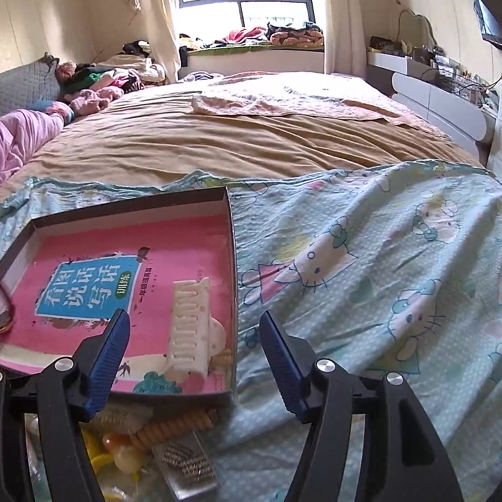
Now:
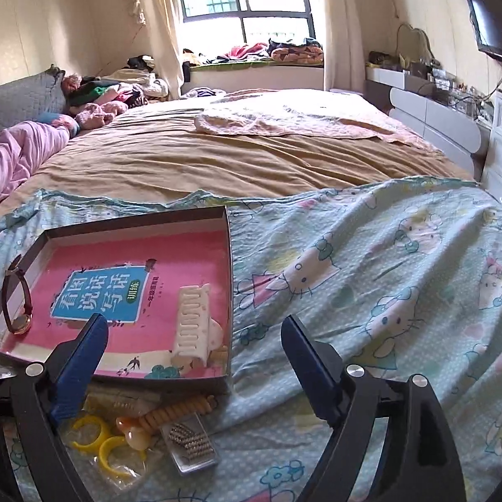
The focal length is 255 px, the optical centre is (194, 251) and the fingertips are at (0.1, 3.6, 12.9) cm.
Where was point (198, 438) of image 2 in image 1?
[197, 460]
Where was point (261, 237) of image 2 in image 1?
[267, 221]
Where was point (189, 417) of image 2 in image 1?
[187, 436]
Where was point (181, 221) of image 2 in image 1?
[177, 204]
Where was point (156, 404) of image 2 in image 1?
[148, 418]
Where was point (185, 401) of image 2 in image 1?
[182, 417]
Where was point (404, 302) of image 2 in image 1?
[427, 297]
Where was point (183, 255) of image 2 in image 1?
[180, 243]
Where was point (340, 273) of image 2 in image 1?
[357, 262]
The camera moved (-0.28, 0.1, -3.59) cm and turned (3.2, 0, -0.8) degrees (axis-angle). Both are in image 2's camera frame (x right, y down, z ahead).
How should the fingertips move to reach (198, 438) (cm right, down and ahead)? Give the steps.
In image 1: (197, 460)
Lens distortion: too large to triangulate
Estimated depth: about 14.3 cm
Right of the camera: about 0.3 cm
Down from the camera: about 13.1 cm
Offset = (right, down, depth) - fingertips = (0.3, 13.1, 14.3) - (0.1, 3.6, 12.9) = (0.2, 9.5, 1.4) cm
If I closed now, would that point be between the fingertips? no
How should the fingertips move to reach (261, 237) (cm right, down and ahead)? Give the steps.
In image 1: (267, 221)
Lens distortion: small
Corrected for the turn = (267, 221) rotated by (-3.2, 0, 0.8) degrees = (267, 236)
Disparity in x = 267 - 261 = 6 px, too small to triangulate
Estimated depth: about 31.8 cm
Right of the camera: about 8.7 cm
Down from the camera: about -1.8 cm
Offset = (right, down, depth) - fingertips = (8.7, -1.8, 31.8) - (0.1, 3.6, 12.9) = (8.6, -5.4, 18.9) cm
If I closed now, would that point be between the fingertips? no
